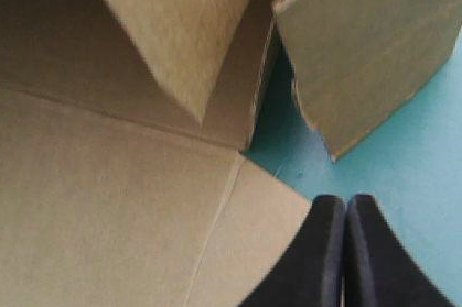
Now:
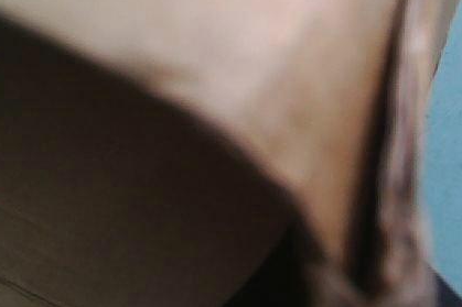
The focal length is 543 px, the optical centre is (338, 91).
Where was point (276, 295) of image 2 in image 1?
on the gripper
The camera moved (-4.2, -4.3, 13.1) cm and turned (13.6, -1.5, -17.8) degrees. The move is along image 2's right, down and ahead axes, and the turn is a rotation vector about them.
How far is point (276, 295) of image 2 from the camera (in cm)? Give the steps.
Same point in image 1: it moves with the camera, so can't triangulate
Depth ~ 7.9 cm
